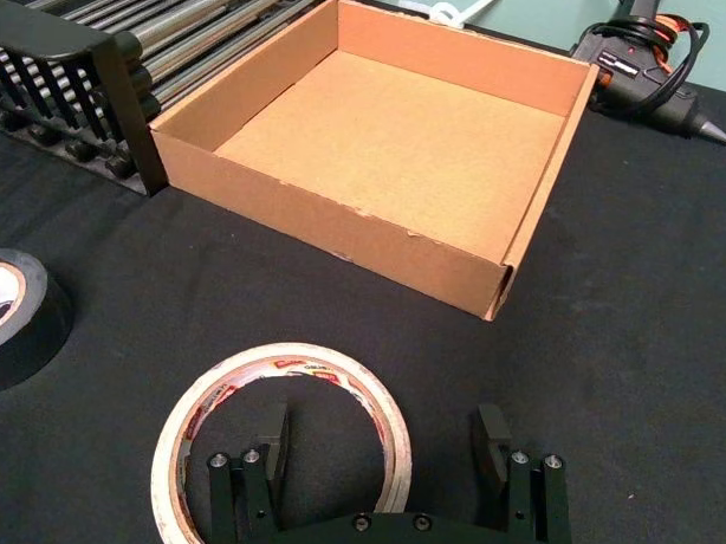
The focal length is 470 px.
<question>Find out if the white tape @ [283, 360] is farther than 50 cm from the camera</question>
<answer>No</answer>
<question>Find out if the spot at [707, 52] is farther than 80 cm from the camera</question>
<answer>No</answer>
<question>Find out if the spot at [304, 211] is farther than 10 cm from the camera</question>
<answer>Yes</answer>
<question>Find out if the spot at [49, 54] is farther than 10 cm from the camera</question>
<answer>Yes</answer>
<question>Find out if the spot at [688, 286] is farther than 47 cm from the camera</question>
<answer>No</answer>
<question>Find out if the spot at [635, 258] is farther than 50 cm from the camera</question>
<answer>No</answer>
